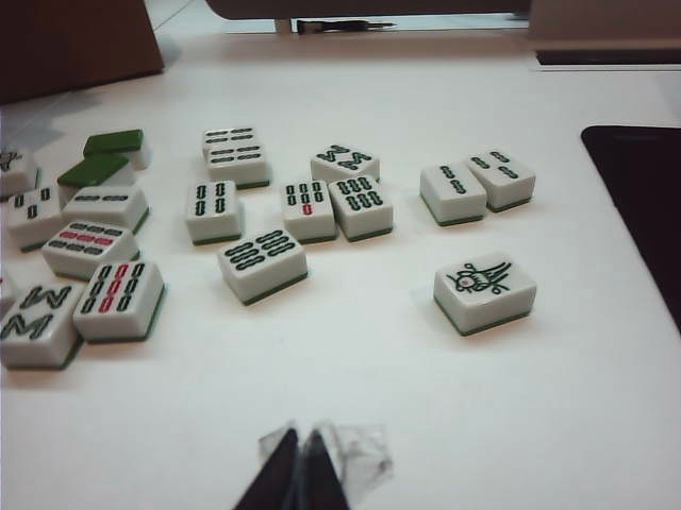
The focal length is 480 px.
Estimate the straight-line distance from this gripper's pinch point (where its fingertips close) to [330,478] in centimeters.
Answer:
1.5

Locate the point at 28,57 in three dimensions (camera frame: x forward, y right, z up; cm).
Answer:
(51.1, -34.0, 21.0)

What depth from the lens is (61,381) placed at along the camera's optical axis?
0.24 meters

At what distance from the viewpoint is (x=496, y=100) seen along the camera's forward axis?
1.559 ft

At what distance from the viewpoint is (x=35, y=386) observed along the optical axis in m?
0.24

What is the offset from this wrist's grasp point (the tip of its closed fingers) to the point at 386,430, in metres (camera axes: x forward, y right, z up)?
(0.120, 0.026, -0.040)

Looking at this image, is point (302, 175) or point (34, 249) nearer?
point (34, 249)

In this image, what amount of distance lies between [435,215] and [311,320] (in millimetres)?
118

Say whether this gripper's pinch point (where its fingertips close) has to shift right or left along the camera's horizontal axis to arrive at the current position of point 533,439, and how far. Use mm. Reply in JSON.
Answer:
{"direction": "right", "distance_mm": 88}

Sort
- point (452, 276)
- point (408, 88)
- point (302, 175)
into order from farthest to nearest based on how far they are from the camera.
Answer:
1. point (408, 88)
2. point (302, 175)
3. point (452, 276)

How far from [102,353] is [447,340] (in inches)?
7.13

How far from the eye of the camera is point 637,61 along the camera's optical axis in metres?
0.53

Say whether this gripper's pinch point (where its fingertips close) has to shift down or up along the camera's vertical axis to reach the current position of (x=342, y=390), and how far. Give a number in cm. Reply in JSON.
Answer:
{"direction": "down", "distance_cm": 2.6}

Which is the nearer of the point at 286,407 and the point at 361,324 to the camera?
the point at 286,407

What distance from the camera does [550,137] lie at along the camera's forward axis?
41.2 cm

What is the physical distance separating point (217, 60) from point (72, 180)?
318 mm

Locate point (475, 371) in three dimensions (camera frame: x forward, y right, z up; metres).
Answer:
(0.236, 0.061, -0.056)

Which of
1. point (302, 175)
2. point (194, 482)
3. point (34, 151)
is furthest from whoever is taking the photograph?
point (34, 151)

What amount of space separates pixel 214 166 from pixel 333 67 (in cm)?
27.1

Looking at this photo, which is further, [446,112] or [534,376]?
[446,112]

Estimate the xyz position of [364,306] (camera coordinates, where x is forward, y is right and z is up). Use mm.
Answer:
(272, 8, -28)

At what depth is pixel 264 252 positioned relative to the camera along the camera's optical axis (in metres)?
0.28

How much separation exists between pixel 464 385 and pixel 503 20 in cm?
60.4

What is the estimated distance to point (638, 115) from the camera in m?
0.44

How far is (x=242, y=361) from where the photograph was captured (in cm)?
24.7

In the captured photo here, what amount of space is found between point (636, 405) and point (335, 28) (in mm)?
613

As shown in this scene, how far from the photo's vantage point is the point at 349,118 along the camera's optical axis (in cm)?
46.2
